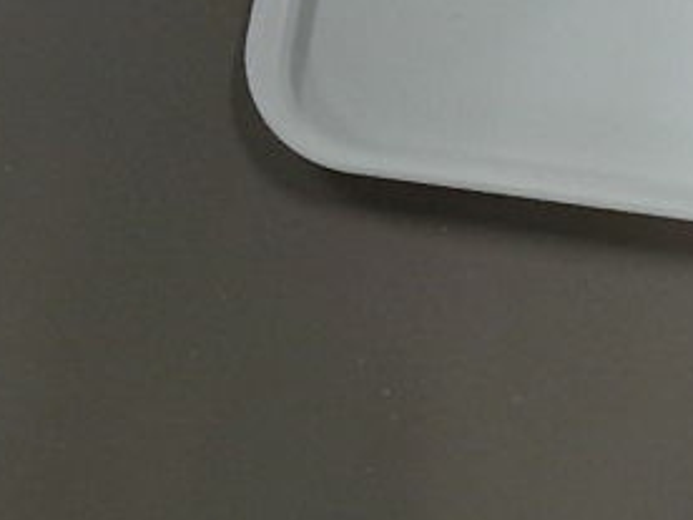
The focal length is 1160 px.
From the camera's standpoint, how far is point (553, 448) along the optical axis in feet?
0.993

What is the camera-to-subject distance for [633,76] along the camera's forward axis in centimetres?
31.5

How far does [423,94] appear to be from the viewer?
323mm

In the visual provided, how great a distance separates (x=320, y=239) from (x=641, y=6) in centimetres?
11.0

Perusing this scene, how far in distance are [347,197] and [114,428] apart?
9.0 cm

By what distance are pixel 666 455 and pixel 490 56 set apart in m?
0.118

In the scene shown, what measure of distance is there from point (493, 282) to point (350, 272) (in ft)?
0.129

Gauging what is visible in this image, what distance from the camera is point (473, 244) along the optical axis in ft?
1.033

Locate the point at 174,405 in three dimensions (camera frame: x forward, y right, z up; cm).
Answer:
(31.9, -4.7, -4.0)

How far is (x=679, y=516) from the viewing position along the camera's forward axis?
11.62 inches

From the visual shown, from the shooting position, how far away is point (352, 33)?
32.9 cm

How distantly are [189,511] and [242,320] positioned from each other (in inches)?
2.08

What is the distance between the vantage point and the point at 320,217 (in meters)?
0.323

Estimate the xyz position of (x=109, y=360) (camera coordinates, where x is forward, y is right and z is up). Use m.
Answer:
(0.324, -0.065, -0.028)

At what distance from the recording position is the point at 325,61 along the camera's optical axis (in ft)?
1.078

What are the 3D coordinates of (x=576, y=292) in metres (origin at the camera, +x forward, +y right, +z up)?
(0.309, 0.062, -0.009)

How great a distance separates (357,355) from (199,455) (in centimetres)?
5.0

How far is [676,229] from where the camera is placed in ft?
1.009
